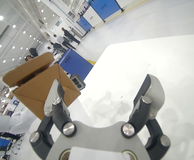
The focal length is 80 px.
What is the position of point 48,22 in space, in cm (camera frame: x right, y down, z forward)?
(-355.5, -423.5, 540.6)

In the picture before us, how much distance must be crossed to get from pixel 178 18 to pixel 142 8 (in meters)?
1.410

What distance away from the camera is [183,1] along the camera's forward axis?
3.758 ft

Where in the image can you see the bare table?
(156, 56)

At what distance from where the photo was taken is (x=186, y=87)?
24.5 centimetres

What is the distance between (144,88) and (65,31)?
227.71 inches

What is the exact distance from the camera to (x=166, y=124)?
0.797ft

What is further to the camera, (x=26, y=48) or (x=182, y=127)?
(x=26, y=48)

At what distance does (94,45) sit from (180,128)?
3576 mm

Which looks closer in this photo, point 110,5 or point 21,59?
point 110,5

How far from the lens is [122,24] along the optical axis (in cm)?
243.9

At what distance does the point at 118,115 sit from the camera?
1.215ft

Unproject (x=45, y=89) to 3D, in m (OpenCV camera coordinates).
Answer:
(-0.094, 0.017, 0.149)

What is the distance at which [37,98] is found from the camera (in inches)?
5.58

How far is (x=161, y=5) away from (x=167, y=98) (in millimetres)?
2422

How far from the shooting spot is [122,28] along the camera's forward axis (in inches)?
89.77

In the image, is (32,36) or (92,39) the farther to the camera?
(32,36)

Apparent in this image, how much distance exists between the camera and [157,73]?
1.093 ft
